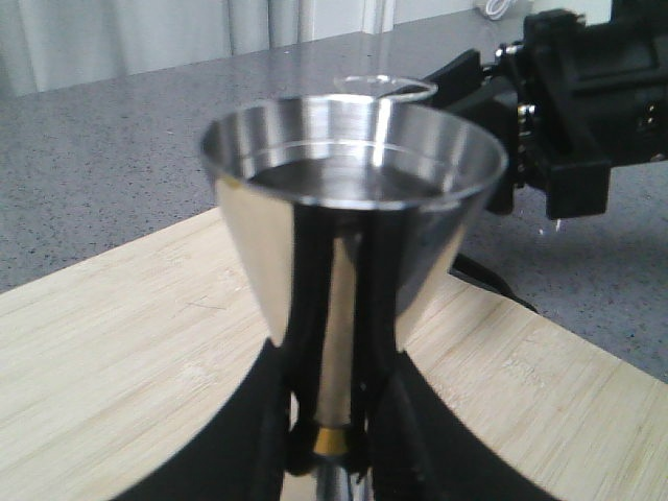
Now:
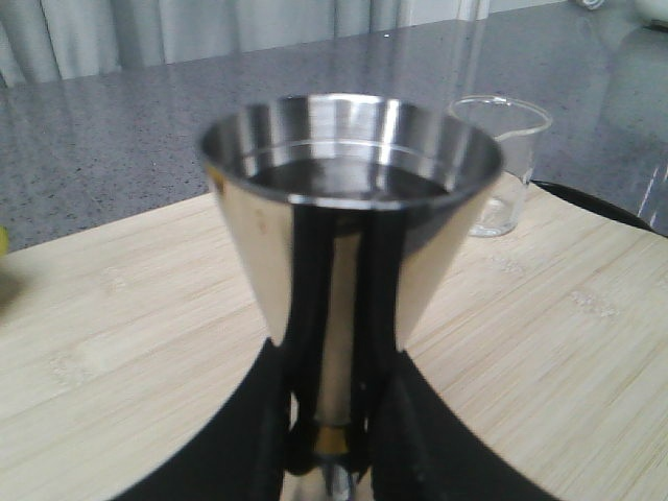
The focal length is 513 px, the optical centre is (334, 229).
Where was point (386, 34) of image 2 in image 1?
[287, 51]
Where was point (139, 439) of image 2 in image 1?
out of view
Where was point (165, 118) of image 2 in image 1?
[24, 164]
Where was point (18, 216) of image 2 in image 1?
out of view
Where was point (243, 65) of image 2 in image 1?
[127, 90]
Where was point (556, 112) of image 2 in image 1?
hidden
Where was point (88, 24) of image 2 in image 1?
out of view
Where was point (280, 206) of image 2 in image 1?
moved
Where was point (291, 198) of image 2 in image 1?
moved
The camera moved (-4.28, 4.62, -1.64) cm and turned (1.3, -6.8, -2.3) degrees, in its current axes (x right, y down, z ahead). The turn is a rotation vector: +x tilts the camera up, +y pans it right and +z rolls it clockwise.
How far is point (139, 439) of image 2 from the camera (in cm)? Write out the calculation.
In image 1: out of view, so can't triangulate
Depth by eye ≈ 16.1 cm
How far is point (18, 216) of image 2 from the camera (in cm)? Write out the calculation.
In image 1: out of view, so can't triangulate
Depth by eye ≈ 30.4 cm
